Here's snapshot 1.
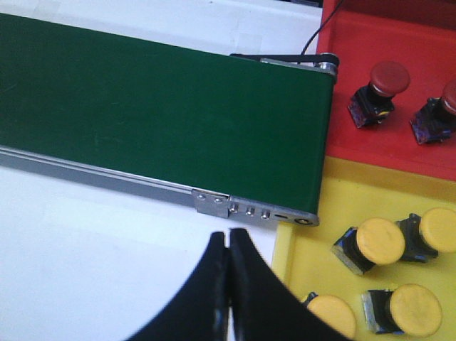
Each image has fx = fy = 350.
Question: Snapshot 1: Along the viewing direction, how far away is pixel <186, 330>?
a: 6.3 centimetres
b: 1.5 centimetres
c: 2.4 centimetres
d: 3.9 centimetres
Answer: a

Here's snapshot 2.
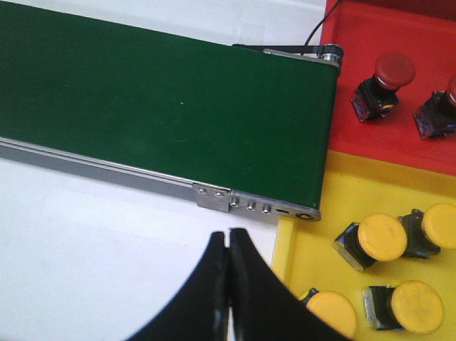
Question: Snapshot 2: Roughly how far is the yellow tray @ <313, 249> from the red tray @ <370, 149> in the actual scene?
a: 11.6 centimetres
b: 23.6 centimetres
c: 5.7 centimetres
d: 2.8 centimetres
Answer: a

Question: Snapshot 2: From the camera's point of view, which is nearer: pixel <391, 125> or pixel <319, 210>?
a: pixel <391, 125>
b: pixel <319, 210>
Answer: b

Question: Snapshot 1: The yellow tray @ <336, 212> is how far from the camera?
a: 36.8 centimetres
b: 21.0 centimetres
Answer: a

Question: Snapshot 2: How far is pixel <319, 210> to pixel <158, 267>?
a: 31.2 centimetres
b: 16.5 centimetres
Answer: b

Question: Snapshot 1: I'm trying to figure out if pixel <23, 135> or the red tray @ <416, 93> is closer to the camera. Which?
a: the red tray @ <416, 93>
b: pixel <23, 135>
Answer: b

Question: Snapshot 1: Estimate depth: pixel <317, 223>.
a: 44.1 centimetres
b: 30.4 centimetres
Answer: b

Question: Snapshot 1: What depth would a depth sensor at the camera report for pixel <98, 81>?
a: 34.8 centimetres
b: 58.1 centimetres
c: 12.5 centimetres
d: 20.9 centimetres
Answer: a

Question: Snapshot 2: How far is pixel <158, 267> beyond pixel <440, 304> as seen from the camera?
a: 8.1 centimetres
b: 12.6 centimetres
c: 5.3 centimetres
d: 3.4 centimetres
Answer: a

